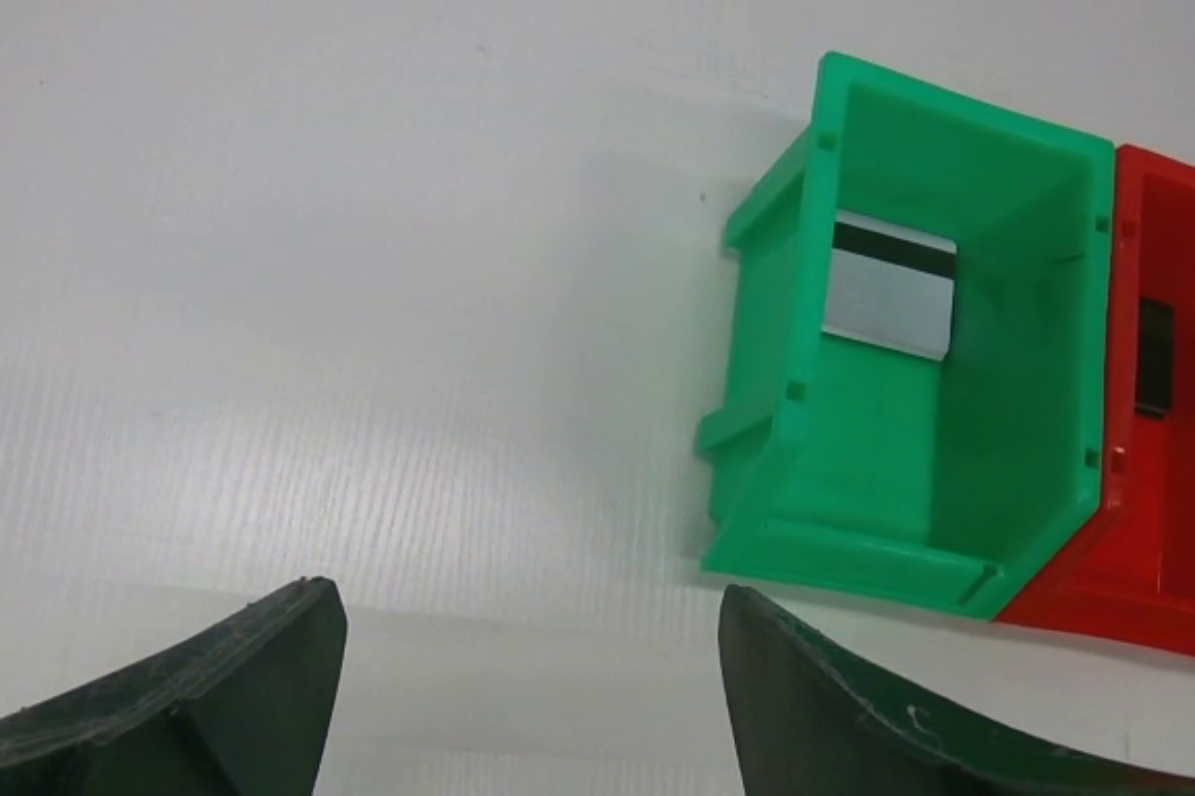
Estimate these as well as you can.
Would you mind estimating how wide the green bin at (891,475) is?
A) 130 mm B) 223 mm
A)
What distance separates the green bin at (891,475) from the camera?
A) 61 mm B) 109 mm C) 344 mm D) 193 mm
C)
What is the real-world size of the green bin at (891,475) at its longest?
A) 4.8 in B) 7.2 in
B)
